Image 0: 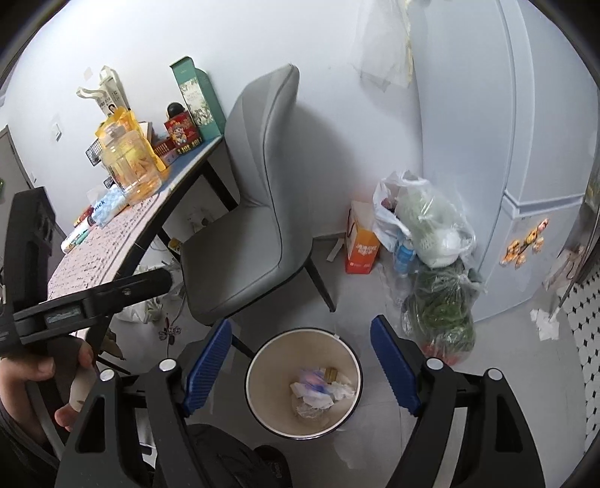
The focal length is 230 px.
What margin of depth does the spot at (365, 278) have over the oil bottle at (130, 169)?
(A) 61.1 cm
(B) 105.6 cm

(A)

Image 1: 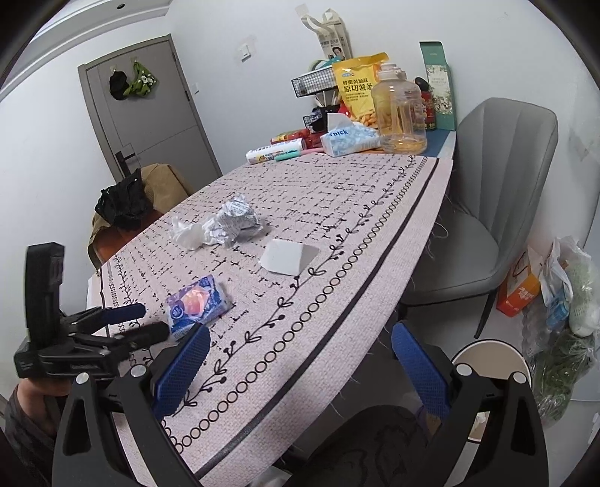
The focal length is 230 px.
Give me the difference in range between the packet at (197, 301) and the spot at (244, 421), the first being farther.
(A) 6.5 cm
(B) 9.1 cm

(B)

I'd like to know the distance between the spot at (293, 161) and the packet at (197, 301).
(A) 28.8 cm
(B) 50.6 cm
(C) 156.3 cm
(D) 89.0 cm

(B)

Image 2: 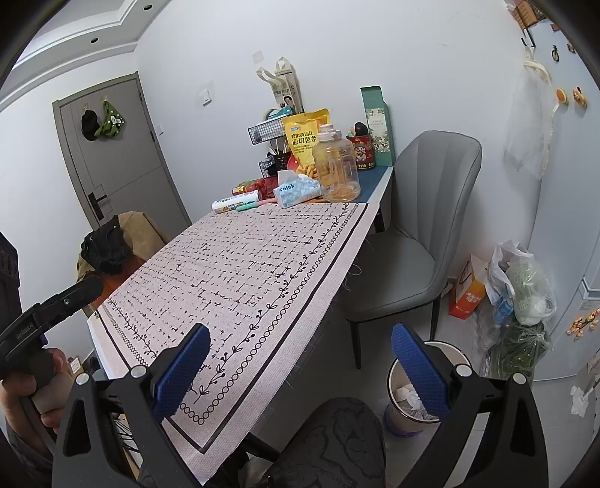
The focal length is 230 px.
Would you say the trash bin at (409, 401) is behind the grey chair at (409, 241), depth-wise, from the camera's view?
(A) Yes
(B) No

(B)

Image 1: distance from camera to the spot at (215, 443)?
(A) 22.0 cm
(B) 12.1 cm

(B)

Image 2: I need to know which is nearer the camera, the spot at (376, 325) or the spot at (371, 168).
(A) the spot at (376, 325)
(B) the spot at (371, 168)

(B)

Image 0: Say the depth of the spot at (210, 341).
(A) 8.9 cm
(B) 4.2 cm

(A)

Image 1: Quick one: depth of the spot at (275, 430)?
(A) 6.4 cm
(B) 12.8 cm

(B)

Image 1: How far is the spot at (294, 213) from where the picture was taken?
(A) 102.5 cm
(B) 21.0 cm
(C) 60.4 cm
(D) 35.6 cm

(D)

